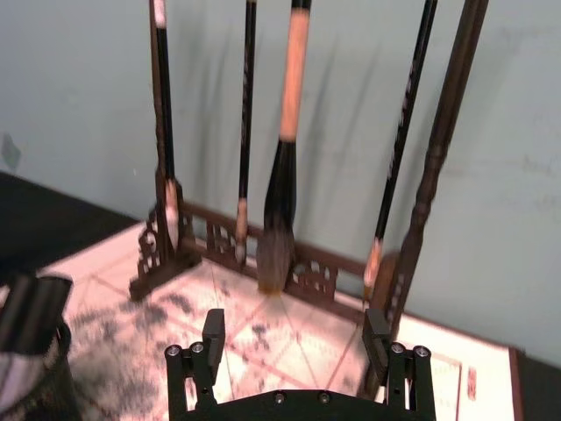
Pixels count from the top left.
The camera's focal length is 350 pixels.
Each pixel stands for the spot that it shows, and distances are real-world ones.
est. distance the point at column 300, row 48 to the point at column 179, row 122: 11.0 inches
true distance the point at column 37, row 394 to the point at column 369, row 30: 14.4 inches
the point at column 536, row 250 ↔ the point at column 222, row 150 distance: 14.0 inches
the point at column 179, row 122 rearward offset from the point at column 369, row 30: 5.5 inches
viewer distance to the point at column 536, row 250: 12.5 inches
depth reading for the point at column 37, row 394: 6.8 inches
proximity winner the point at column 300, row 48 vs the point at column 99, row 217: the point at column 300, row 48
